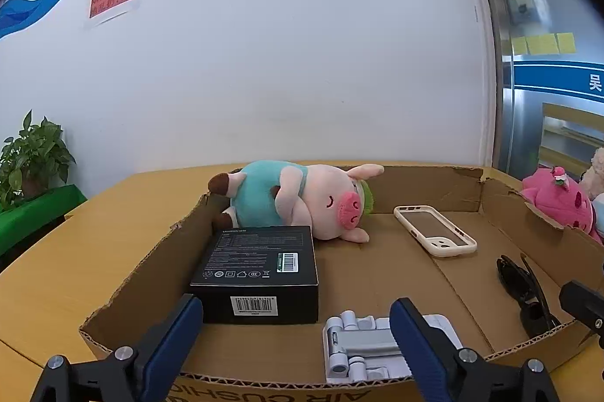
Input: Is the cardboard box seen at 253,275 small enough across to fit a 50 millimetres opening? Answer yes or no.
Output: No.
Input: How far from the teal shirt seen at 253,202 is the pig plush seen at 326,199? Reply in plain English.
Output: The straight-line distance between the pig plush seen at 326,199 and the teal shirt seen at 253,202 is 81 millimetres.
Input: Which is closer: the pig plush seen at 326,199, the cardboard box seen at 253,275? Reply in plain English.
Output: Looking at the pig plush seen at 326,199 and the cardboard box seen at 253,275, the camera sits closer to the cardboard box.
